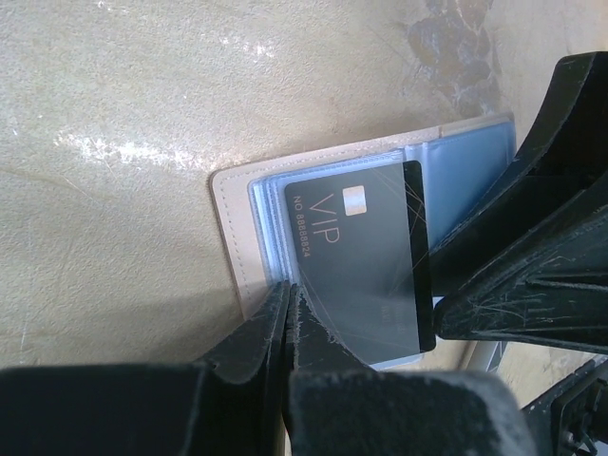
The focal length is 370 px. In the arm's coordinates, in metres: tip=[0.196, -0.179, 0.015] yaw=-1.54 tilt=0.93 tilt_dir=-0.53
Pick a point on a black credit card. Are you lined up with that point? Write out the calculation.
Black credit card: pixel (357, 223)
Going straight down, the gripper lands at: (279, 288)
Gap right in the image ≈ 0.022 m
Gap up in the image ≈ 0.027 m
Image right, in the arm's axes = (cos(yaw), sin(yaw)) = (cos(-1.54), sin(-1.54)) = (0.031, -1.000)
Image up, in the arm's axes = (-sin(yaw), cos(yaw)) = (1.000, 0.031)
Move = gap right × image right + gap up × image up = 0.022 × (0.031, -1.000) + 0.027 × (1.000, 0.031) = (0.028, -0.021) m
Goal = tip + move = (0.196, -0.179) + (0.028, -0.021) = (0.224, -0.200) m
Length of the move = √(0.028² + (-0.021)²) = 0.035 m
Lined up (within 0.02 m)? 0.035 ≥ 0.02, so no
